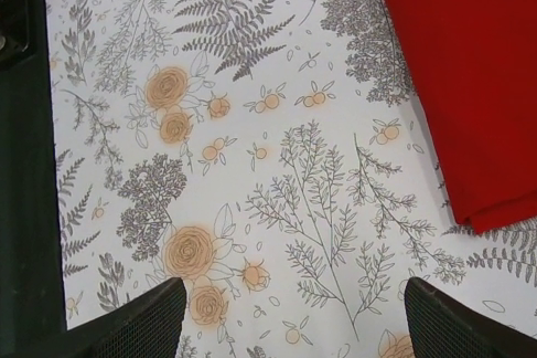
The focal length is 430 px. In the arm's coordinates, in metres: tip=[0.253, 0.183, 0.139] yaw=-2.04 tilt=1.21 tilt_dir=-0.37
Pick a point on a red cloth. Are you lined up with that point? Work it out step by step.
Red cloth: at (529, 55)
Where the gripper would land if lowered vertically: (349, 327)
Error right in the image ~ 0.123 m
Error up in the image ~ 0.163 m
Image right, in the arm's axes = (cos(yaw), sin(yaw)) = (cos(-2.04), sin(-2.04)) = (-0.452, -0.892)
Image up, in the arm's axes = (-sin(yaw), cos(yaw)) = (0.892, -0.452)
Move = error right * image right + error up * image up = 0.123 * (-0.452, -0.892) + 0.163 * (0.892, -0.452) = (0.090, -0.183) m
Goal = tip + move = (0.253, 0.183) + (0.090, -0.183) = (0.343, 0.000) m
Distance to move = sqrt(0.090**2 + (-0.183)**2) = 0.204 m
Lined up (within 0.02 m)? 0.204 >= 0.02, so no
